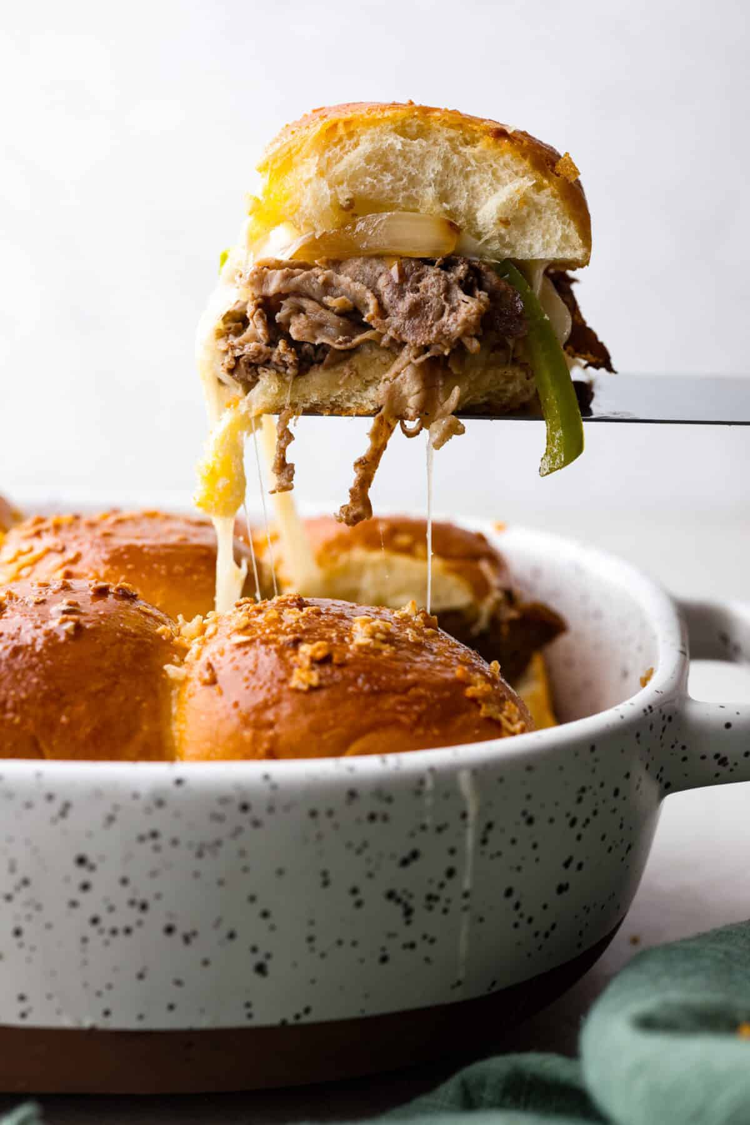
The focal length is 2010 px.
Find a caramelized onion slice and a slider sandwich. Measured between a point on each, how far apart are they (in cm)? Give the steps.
Caramelized onion slice: pixel (381, 239), depth ~ 37.0 cm
Slider sandwich: pixel (396, 288), depth ~ 36.4 cm
Gap across the image ~ 1.0 cm
Depth gap = 37.0 - 36.4 = 0.6 cm
Total distance = sqrt(gap across the image**2 + depth gap**2) = sqrt(1.0**2 + 0.6**2) = 1.2 cm
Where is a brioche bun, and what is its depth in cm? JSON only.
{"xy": [333, 683], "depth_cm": 33.6}
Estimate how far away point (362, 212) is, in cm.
37.5
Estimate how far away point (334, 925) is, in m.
0.311
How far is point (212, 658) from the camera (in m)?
0.348
